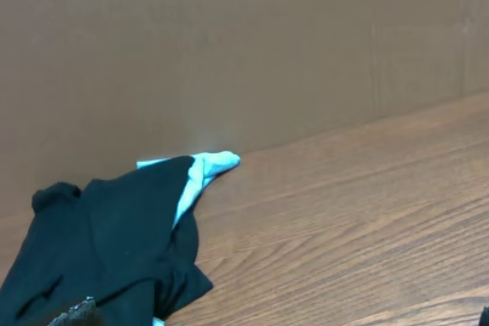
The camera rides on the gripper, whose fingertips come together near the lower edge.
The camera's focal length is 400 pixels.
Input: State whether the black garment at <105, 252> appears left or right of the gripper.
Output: I'd say left.
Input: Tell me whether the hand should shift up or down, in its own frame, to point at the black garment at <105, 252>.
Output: The gripper should go down.
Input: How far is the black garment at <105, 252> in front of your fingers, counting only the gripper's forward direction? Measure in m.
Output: 0.261 metres forward.
